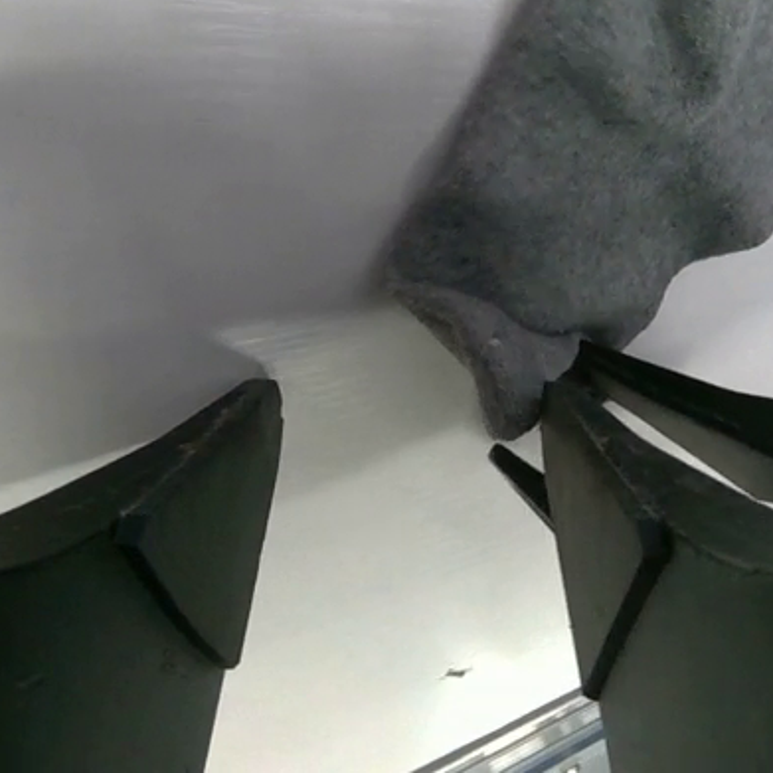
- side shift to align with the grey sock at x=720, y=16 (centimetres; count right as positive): 5.4
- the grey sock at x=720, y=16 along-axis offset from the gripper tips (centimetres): 4.0
